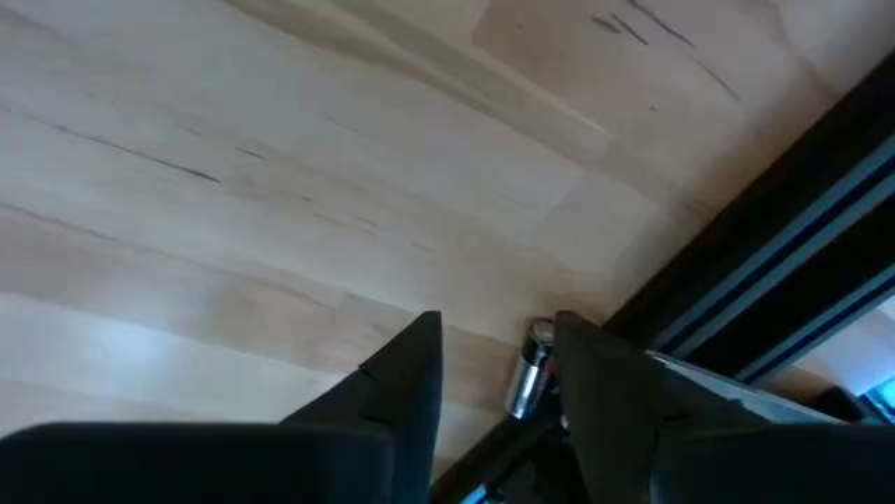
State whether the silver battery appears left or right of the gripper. right
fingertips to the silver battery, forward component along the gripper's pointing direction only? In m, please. 0.061m
